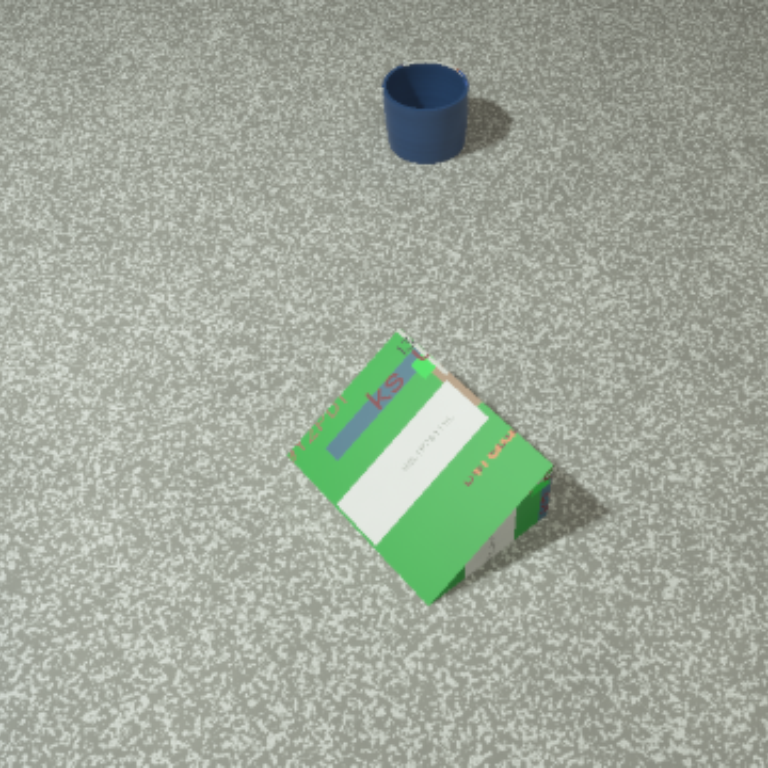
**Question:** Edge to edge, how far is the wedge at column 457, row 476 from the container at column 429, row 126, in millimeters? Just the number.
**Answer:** 158

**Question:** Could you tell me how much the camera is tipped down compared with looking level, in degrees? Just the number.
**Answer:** 50

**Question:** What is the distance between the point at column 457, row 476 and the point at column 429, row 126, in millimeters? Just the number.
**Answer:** 228

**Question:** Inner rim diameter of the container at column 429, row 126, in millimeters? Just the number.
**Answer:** 44

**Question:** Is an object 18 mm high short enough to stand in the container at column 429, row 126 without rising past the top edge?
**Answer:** yes

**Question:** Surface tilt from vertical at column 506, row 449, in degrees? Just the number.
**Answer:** 61

